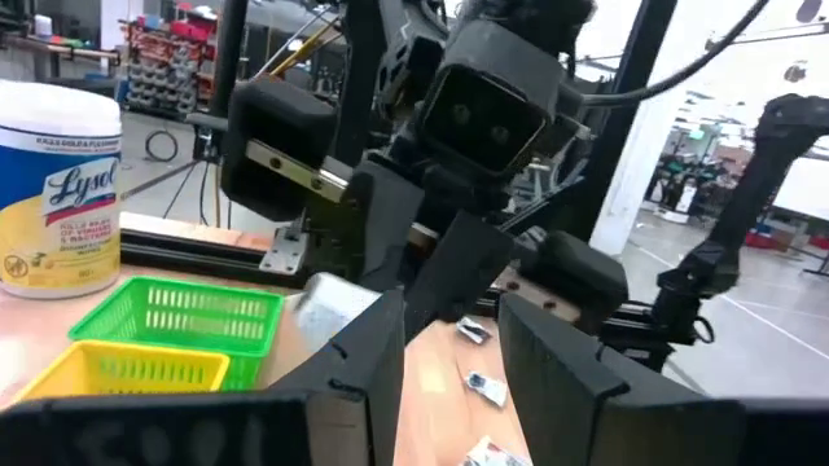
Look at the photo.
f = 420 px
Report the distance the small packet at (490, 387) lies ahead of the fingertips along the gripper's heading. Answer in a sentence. Depth-wise, along the approach, the small packet at (490, 387) lies in front of the fingers by 29.3 cm.
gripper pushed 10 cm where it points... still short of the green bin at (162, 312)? Yes
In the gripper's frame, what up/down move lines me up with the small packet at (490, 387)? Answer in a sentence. The up/down offset of the small packet at (490, 387) from the tool axis, in gripper coordinates, is 26.8 cm down.
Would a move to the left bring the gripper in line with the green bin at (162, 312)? Yes
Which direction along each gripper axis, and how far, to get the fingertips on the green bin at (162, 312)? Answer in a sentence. The TCP reaches the green bin at (162, 312) after a tool-frame translation of 27.7 cm left, 16.6 cm down and 28.3 cm forward.
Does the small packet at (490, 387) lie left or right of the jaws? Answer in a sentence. In this image, the small packet at (490, 387) sits on the gripper's right.
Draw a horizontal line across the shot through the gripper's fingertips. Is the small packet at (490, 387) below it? Yes.
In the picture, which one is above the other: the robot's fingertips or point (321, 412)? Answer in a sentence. The robot's fingertips appear above point (321, 412) in the picture.
